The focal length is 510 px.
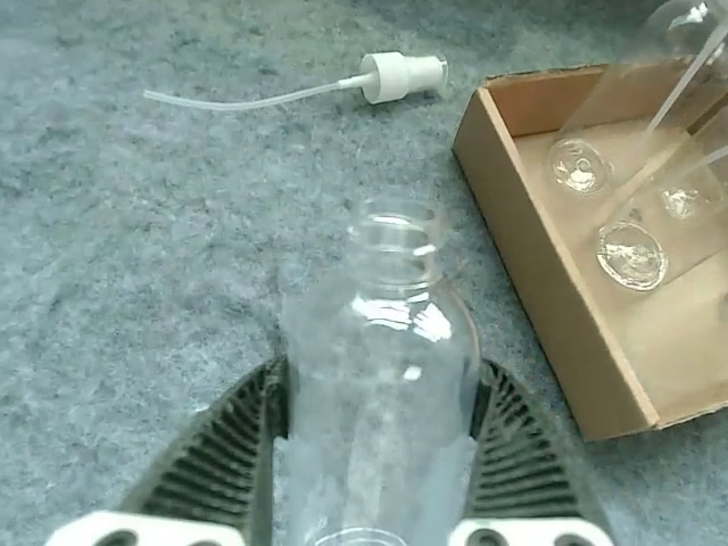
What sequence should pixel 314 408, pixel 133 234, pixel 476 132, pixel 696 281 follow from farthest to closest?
pixel 696 281
pixel 476 132
pixel 133 234
pixel 314 408

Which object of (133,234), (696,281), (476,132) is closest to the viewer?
(133,234)

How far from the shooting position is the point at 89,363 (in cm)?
18.8

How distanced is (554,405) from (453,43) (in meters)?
0.20

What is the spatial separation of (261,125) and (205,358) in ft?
0.38

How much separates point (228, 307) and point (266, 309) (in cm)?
1.5

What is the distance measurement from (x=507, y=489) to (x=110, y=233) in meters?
0.19

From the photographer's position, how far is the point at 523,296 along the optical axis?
0.743ft

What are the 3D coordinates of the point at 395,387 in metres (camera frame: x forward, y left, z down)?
(0.112, -0.004, 0.025)

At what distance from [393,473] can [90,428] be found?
121 mm

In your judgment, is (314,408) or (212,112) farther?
(212,112)

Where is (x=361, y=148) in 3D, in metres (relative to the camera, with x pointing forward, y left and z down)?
(0.251, 0.008, -0.061)

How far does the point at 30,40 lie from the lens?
0.24 m

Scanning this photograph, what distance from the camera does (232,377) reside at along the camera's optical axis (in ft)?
0.64

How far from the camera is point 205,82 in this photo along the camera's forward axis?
25.1 cm

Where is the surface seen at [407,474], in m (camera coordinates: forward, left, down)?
(0.118, -0.007, 0.046)

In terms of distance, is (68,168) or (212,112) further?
(212,112)

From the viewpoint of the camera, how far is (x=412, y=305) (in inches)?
4.45

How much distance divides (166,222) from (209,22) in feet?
0.40

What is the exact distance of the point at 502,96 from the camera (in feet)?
0.78

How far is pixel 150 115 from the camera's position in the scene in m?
0.24

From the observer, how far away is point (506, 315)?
22.7 cm
